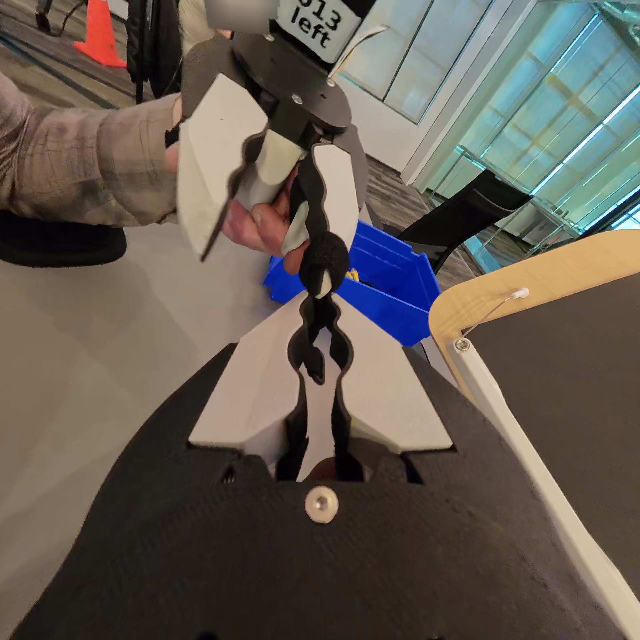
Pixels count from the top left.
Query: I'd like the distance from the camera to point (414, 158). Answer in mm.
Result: 4654 mm
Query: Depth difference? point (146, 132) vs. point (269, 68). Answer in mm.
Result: 78 mm
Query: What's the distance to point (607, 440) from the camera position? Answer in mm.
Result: 186 mm
